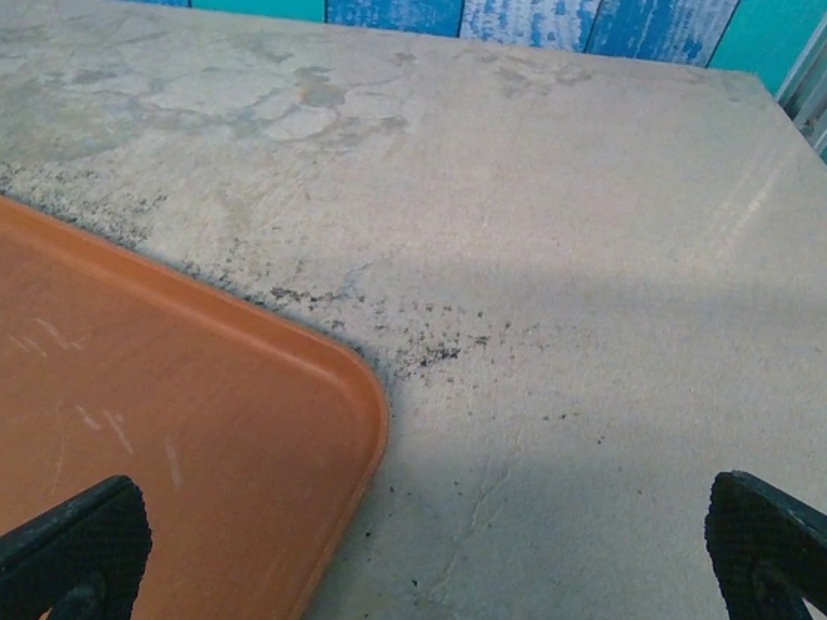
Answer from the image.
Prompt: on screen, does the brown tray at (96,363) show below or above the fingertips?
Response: Above.

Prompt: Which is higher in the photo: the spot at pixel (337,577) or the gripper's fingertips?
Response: The gripper's fingertips.

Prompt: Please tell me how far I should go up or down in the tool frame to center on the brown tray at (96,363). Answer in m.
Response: Down: 0.034 m.

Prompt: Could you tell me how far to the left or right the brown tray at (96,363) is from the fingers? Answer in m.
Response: Left: 0.112 m.

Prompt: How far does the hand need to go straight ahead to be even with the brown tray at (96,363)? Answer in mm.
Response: 93 mm.

